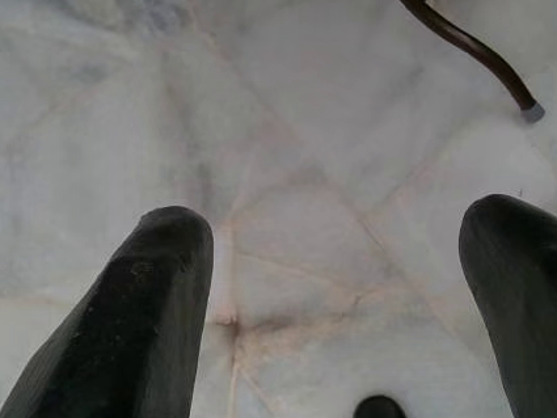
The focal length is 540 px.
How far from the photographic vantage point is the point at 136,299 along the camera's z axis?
67 millimetres

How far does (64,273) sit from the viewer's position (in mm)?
723

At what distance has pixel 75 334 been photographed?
0.203 feet

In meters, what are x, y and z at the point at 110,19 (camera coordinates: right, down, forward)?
(-0.262, -0.297, 0.841)

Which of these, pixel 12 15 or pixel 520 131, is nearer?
pixel 520 131

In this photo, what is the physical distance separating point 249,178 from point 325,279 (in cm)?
17.2

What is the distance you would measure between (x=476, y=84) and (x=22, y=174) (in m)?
0.659

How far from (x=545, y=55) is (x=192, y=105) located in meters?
0.519

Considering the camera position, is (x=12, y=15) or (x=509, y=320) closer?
(x=509, y=320)

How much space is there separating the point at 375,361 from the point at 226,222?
26.1 cm

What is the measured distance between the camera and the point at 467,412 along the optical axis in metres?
0.615

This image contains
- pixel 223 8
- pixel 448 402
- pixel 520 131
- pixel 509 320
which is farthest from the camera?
pixel 223 8

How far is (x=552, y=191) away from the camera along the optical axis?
68.3 cm

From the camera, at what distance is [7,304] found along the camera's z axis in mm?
721

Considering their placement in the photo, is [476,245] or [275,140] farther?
[275,140]

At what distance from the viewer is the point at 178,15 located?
0.828 meters

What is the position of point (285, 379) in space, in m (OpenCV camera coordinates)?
(0.008, 0.207, 0.651)

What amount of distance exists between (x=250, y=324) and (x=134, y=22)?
0.499 meters

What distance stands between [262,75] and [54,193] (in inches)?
13.33

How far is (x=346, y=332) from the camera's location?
659 millimetres

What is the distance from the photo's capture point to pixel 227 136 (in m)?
0.754

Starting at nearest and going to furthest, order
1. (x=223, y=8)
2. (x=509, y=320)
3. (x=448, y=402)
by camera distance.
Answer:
1. (x=509, y=320)
2. (x=448, y=402)
3. (x=223, y=8)

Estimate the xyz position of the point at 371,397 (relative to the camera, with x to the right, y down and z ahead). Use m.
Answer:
(0.111, 0.225, 0.635)
